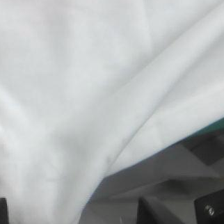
In gripper coordinates, the vertical delta from the gripper's pointing axis to the T-shirt at pixel (62, 120) is 4 millimetres up.
The lateral move that lines the hand up with the T-shirt at pixel (62, 120) is 7 millimetres left.
